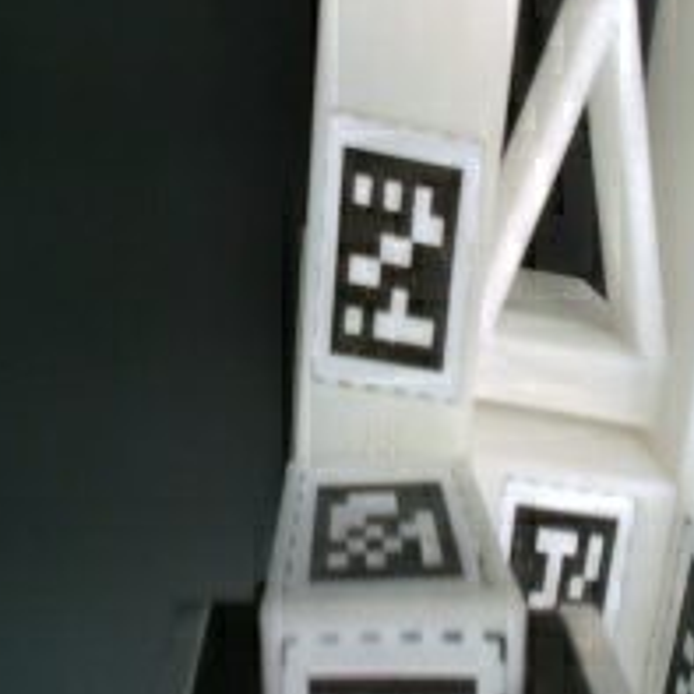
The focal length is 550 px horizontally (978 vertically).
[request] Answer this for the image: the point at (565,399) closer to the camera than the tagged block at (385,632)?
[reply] no
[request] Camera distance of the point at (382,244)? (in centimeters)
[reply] 9.0
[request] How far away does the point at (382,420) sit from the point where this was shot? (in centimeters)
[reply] 9.5
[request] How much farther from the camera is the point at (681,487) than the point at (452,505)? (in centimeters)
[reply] 2.3
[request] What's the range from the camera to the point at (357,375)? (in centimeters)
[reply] 9.3
